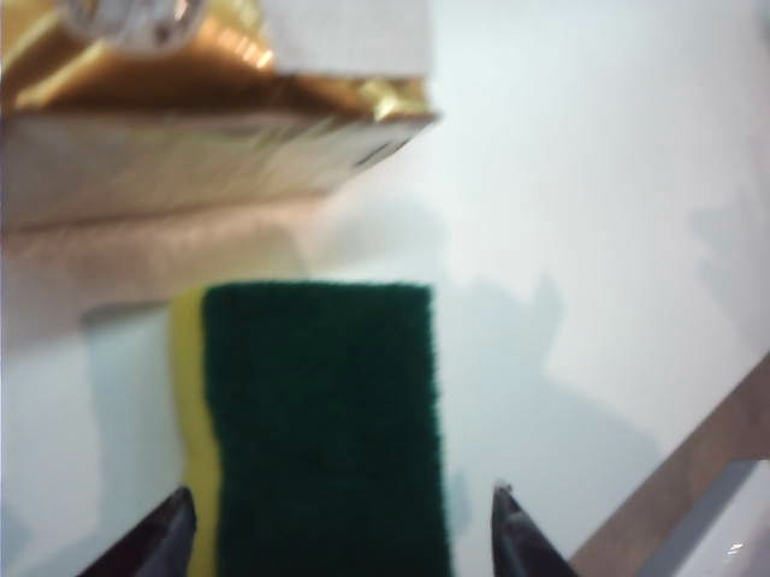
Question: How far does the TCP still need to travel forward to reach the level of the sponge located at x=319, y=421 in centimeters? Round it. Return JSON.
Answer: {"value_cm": 4}

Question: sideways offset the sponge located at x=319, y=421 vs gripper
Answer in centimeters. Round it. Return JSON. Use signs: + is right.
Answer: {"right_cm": -1}

